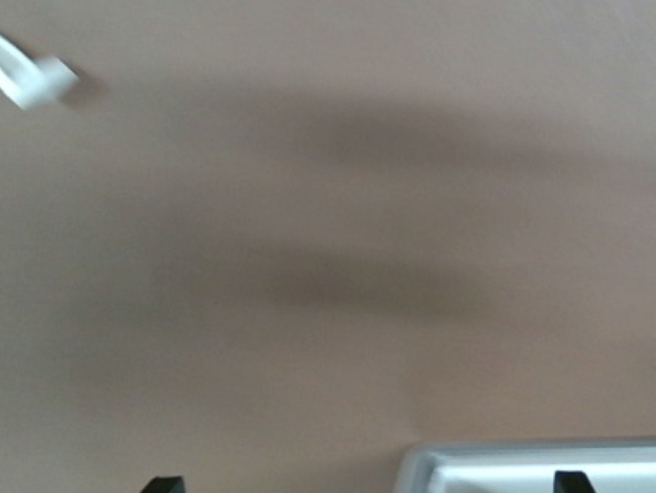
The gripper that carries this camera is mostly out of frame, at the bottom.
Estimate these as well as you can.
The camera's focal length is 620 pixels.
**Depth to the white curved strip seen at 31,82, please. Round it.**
0.34 m

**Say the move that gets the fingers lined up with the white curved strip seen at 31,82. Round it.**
left: 0.20 m, up: 0.14 m

